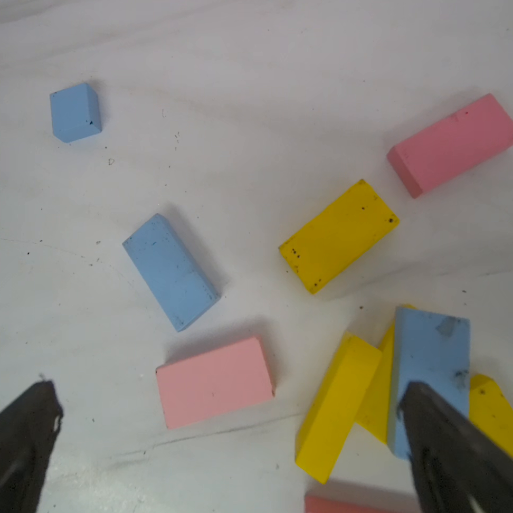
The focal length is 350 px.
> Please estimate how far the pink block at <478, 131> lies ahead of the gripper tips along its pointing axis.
13.0 centimeters from the fingertips.
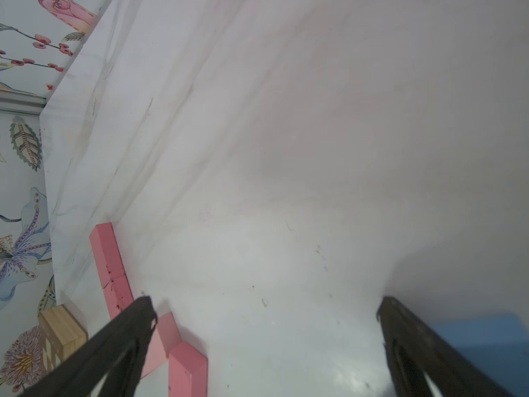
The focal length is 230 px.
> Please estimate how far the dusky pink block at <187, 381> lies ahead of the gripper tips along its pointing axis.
2.4 centimeters from the fingertips.
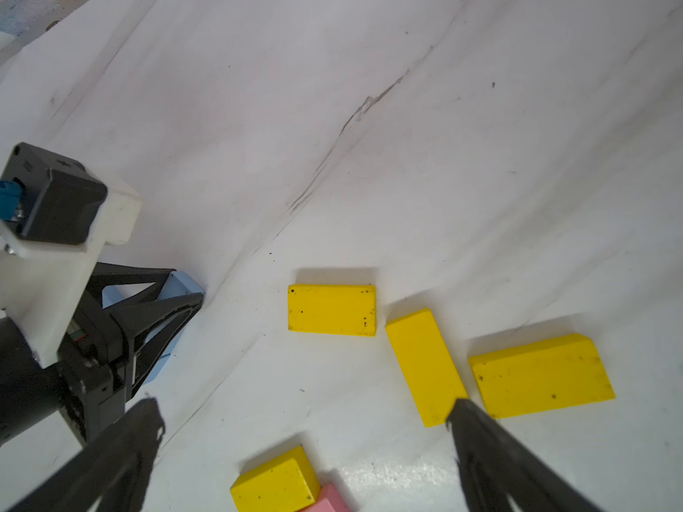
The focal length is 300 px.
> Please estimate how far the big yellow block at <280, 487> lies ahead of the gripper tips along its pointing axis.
5.5 centimeters from the fingertips.
